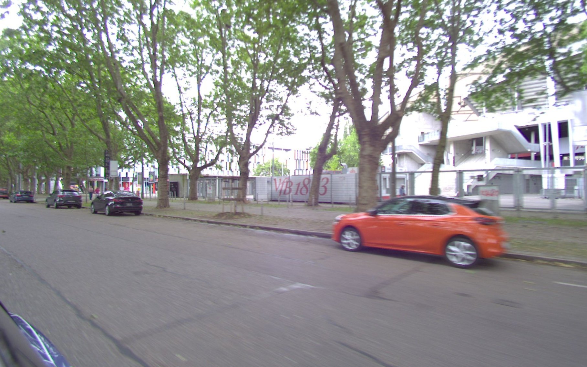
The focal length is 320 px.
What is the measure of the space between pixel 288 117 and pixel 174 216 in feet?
56.5

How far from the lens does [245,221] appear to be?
1487cm

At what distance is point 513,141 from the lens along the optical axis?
5387 centimetres

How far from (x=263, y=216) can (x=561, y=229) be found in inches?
484

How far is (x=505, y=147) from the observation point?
56.0 metres

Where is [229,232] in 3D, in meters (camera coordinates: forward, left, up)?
(11.60, 2.30, -1.71)

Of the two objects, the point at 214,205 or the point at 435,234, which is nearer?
the point at 435,234

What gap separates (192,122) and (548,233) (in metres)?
29.5

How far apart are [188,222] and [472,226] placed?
1278 cm

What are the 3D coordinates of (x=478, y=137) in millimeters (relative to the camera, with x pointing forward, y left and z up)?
(56969, -32720, 7953)

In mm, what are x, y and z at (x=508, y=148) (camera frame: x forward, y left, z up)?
(55937, -37392, 5877)

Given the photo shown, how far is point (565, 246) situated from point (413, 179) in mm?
15966

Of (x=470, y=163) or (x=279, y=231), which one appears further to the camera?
(x=470, y=163)

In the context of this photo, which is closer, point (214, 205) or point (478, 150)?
point (214, 205)

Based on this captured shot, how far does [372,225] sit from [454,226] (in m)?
1.81

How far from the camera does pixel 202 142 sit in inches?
1420

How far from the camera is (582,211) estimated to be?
1846 cm

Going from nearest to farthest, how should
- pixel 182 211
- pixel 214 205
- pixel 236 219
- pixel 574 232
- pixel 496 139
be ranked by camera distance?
pixel 574 232
pixel 236 219
pixel 182 211
pixel 214 205
pixel 496 139

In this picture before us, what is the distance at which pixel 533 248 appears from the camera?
7.93 meters

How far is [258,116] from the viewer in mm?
26664

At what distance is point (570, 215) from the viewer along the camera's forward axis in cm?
1637

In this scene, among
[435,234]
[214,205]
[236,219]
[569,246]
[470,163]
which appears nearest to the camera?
[435,234]

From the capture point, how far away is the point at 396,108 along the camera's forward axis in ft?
35.7
